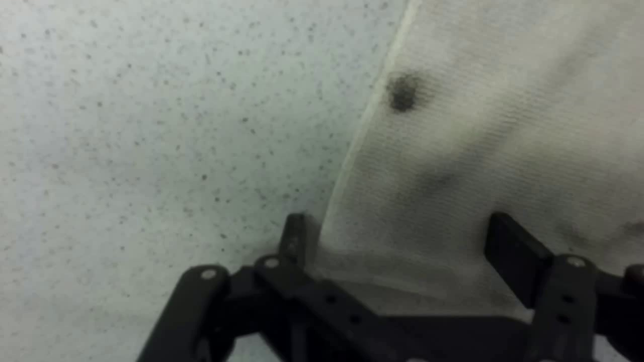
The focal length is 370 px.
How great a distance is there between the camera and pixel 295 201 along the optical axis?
15.5 centimetres

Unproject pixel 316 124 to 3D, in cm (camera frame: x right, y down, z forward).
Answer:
(-0.3, -2.2, 14.2)

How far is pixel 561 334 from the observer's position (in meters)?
0.079

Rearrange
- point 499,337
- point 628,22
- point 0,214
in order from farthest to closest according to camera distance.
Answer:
point 0,214 > point 628,22 > point 499,337

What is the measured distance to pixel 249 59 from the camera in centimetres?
13.2

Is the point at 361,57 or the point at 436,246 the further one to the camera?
the point at 436,246

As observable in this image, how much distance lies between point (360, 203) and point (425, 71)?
0.058 m

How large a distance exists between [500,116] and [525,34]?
29mm

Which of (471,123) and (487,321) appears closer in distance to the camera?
(487,321)

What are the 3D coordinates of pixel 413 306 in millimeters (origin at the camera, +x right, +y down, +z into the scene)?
(43, 60, 178)

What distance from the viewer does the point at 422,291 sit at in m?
0.175

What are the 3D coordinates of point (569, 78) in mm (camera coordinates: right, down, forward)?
(90, -38, 135)

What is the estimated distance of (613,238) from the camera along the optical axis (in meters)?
0.163

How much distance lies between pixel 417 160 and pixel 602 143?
7.2 centimetres

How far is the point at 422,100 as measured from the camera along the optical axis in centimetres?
13.8

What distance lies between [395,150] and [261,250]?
0.241ft

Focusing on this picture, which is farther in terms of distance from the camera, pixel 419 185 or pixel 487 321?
pixel 419 185

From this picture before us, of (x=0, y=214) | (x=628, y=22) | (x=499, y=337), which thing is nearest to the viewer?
(x=499, y=337)

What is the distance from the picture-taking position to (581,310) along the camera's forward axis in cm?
8.8

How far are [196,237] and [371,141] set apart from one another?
8.7 centimetres

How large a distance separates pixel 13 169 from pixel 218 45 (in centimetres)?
10.0

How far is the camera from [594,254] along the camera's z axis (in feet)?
0.544

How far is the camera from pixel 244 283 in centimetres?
11.5
